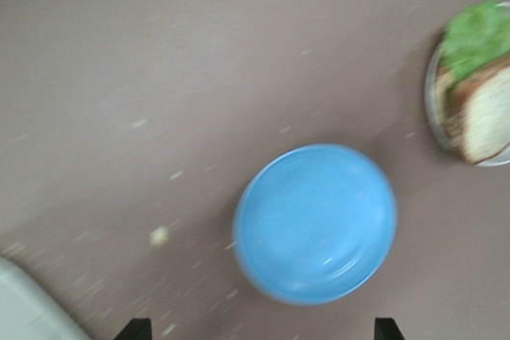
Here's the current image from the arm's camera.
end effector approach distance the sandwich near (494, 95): 28 cm
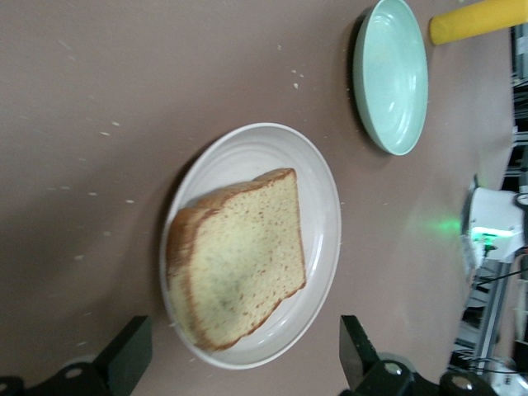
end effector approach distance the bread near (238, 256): 7 cm
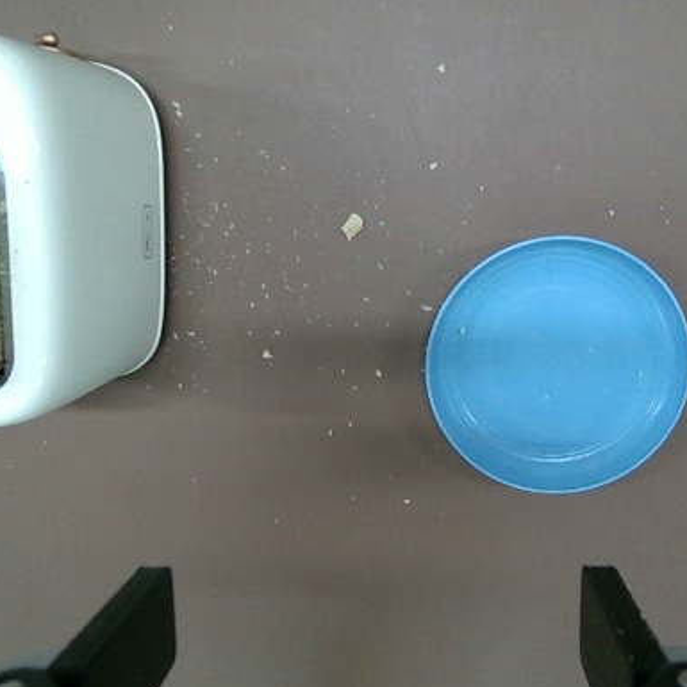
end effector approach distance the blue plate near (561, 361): 37 cm
